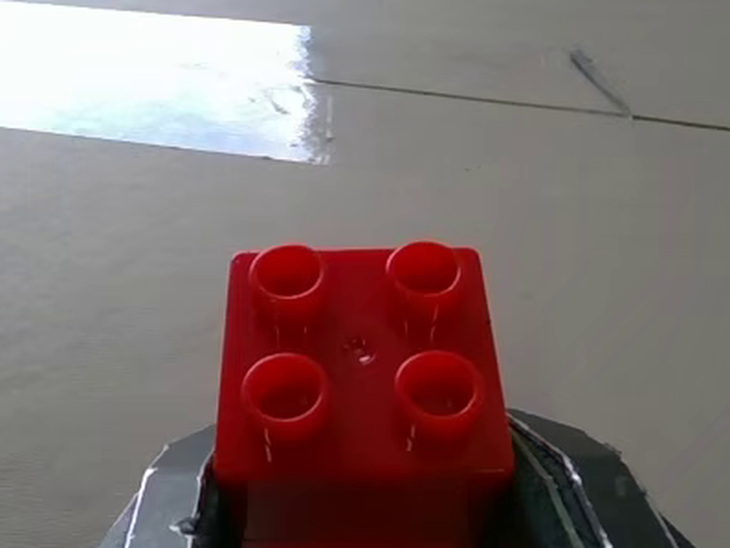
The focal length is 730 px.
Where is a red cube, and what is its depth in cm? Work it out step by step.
Location: (360, 404)
Edges: (219, 418), (505, 410)
Size in pixels = sqrt((505 - 219)**2 + (418 - 410)**2) = 286 px
Real size ~ 3.1 cm
Depth = focal length * real size / size in pixels = 730 * 3.1 / 286 = 7.9 cm
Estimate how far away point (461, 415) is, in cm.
7.4
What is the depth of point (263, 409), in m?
0.077
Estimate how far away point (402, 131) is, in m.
0.163
